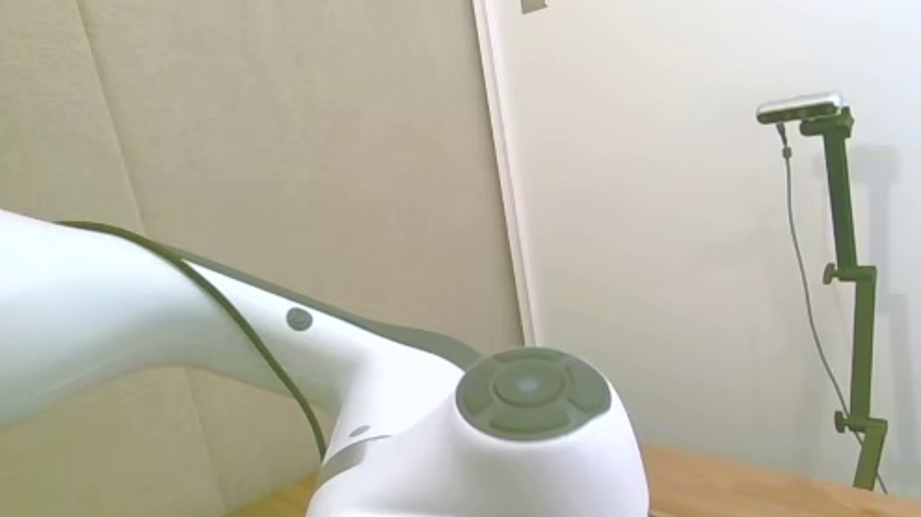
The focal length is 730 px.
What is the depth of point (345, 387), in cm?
42.8
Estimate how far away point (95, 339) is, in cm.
32.8
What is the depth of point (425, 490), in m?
0.332
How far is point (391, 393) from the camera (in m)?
0.401
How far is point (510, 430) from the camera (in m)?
0.313
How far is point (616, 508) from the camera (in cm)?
34.2
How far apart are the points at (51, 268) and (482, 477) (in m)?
0.204
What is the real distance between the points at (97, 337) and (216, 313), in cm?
6.3
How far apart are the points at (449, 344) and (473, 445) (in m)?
0.133
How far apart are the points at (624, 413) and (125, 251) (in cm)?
25.3
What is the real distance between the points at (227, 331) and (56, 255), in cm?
9.3
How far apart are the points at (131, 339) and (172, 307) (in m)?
0.024
